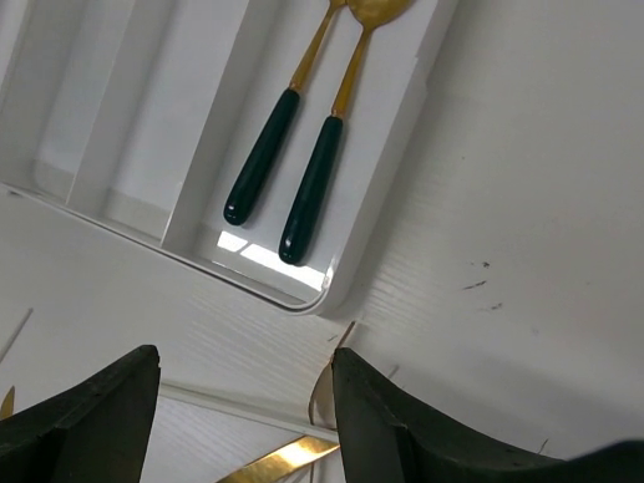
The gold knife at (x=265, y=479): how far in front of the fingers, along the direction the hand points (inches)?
0.8

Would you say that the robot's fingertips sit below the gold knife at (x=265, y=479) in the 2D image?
no

